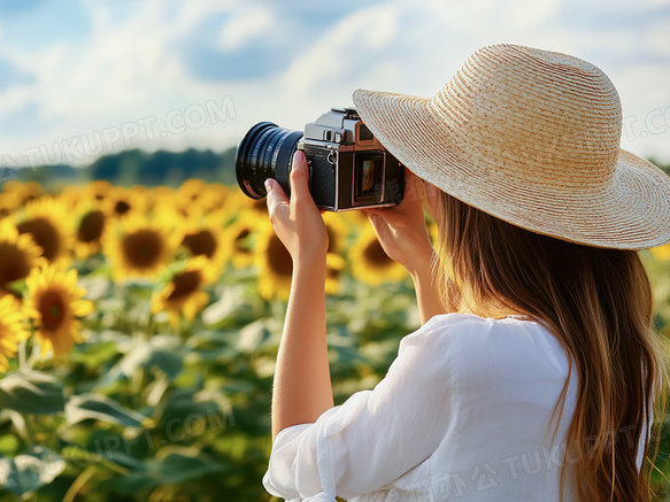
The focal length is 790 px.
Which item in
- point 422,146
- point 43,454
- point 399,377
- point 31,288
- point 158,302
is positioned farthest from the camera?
point 158,302

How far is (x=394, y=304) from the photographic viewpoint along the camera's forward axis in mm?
3815

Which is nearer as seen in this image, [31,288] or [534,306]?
[534,306]

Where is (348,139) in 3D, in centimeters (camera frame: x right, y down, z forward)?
(2, -19, 138)

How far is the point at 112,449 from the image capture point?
2122mm

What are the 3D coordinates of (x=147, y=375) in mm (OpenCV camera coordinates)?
(-639, 423, 2676)

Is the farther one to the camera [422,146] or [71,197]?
[71,197]

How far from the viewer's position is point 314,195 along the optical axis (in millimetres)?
1372

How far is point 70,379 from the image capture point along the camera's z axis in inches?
110

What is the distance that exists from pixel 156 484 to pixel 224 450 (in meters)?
0.45

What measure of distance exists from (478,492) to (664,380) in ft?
1.29

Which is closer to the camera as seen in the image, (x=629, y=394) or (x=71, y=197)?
(x=629, y=394)

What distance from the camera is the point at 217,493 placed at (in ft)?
7.81

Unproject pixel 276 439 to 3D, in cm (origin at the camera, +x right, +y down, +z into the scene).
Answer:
(-9, 27, 115)

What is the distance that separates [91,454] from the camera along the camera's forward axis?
184 centimetres

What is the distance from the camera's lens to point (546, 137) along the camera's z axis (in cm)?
110

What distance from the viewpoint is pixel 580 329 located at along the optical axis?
1.06 meters

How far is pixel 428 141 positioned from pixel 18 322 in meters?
1.22

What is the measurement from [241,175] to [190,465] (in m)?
0.88

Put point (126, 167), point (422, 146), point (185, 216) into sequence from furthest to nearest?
1. point (126, 167)
2. point (185, 216)
3. point (422, 146)

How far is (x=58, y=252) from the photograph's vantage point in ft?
10.0

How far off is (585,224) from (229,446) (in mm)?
1622

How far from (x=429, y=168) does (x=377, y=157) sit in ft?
1.11
